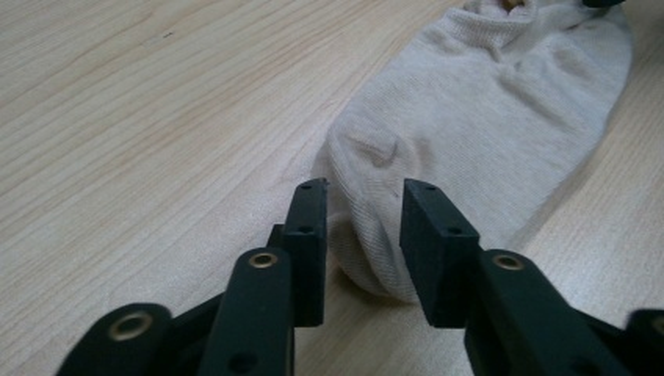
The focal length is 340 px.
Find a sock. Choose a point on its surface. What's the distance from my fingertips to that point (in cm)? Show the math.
Where the fingertips would meet: at (361, 210), depth ≈ 11.4 cm
Sock: at (478, 116), depth ≈ 14.2 cm
Forward = object depth - fingertip depth = 14.2 - 11.4 = 2.8 cm
Right of the fingertips ≈ 5.2 cm
Down from the fingertips ≈ -3.7 cm
Straight-line distance = sqrt(forward^2 + right^2 + down^2) = sqrt(2.8^2 + 5.2^2 + (-3.7)^2) = 7.0 cm
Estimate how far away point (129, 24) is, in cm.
18.1
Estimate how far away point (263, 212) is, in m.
0.133
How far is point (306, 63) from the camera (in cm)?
16.8
